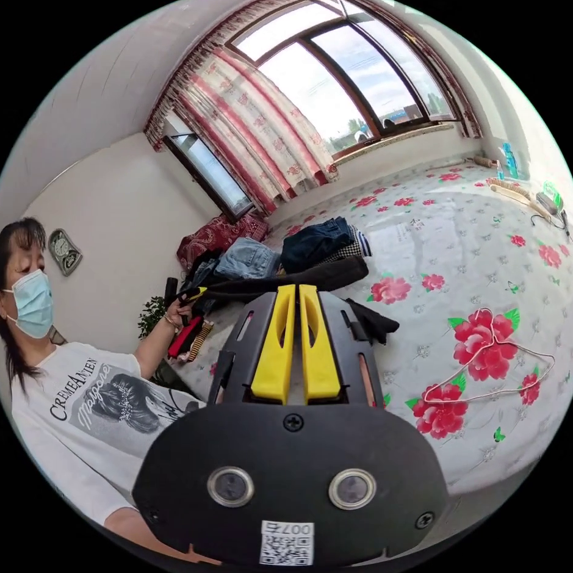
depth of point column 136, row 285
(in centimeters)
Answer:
144.3 centimeters
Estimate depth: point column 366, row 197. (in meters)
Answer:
1.335 meters
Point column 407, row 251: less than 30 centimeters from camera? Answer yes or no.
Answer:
No
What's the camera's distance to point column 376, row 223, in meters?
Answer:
0.945 meters
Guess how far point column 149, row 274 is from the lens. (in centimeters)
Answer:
157.2 centimeters
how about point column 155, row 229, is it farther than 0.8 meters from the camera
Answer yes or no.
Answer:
Yes
